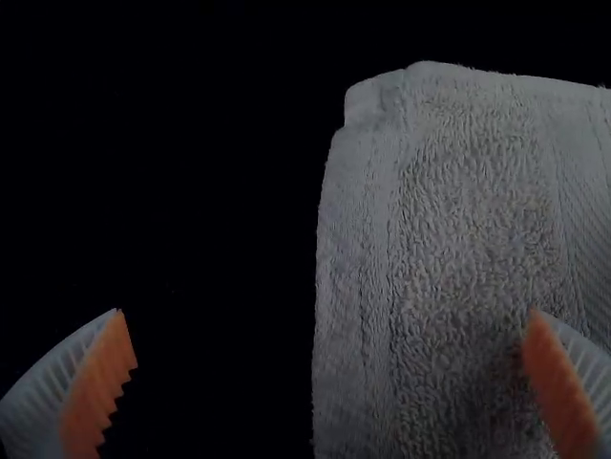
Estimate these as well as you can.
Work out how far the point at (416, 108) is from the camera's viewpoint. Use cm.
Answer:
13.5 centimeters
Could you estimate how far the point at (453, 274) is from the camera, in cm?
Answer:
12.3 centimeters
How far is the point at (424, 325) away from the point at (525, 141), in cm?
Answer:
5.9 centimeters
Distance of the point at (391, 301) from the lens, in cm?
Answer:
12.0 centimeters
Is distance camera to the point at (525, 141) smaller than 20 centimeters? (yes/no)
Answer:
Yes
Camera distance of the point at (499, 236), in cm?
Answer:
12.6 centimeters
